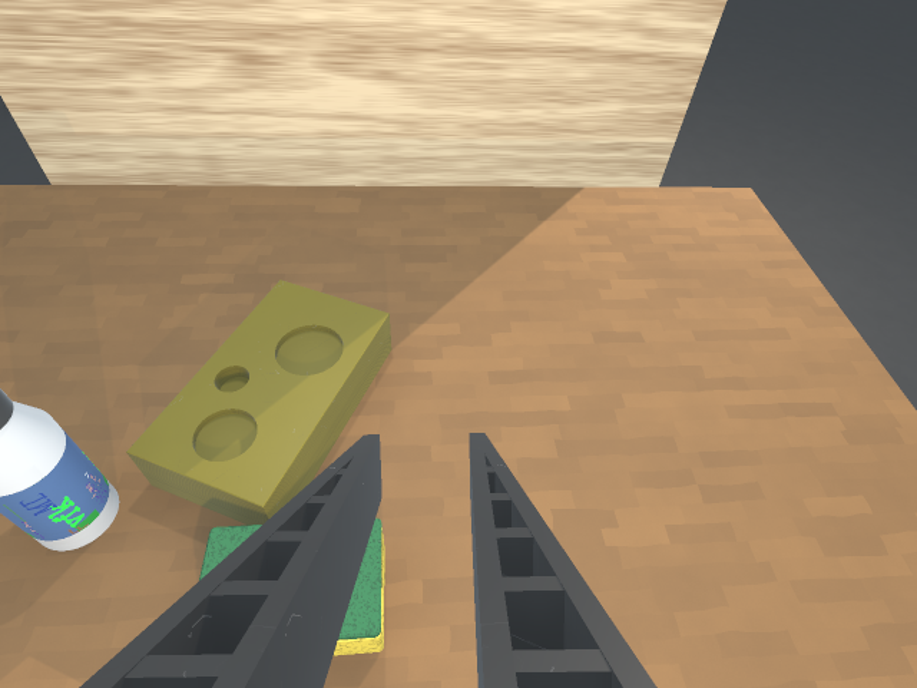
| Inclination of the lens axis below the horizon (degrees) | 48 |
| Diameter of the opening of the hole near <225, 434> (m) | 0.037 |
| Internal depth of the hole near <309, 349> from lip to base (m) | 0.006 |
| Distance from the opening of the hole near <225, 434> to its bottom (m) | 0.006 |
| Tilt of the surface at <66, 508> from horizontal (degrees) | 90 |
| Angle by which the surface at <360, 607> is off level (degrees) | 0 |
